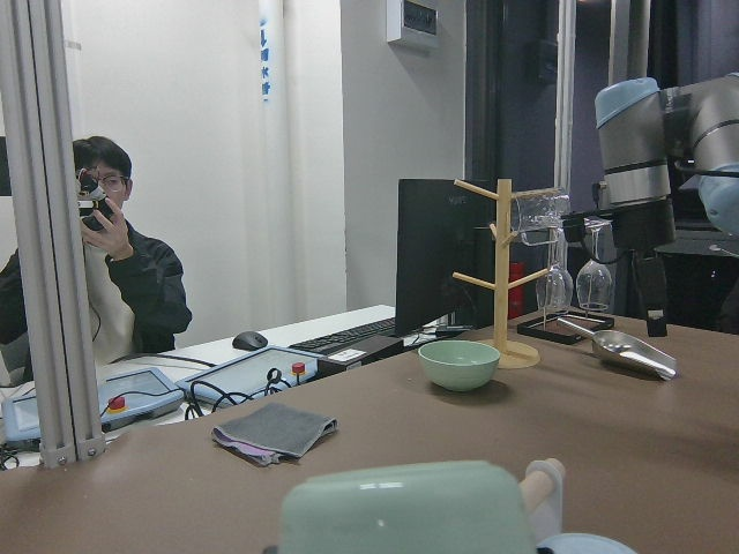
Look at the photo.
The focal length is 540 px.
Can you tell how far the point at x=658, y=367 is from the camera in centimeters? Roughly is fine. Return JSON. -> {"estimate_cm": 91}
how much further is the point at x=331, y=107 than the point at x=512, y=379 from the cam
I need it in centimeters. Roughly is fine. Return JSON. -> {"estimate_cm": 161}
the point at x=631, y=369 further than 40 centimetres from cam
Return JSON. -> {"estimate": true}
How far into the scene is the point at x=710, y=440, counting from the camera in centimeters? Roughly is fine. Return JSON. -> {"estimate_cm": 68}
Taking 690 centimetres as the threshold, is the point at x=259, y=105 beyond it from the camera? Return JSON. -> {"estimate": false}
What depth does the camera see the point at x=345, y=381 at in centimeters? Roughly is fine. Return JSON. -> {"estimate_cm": 92}
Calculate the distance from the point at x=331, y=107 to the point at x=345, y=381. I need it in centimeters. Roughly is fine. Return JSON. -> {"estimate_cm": 189}
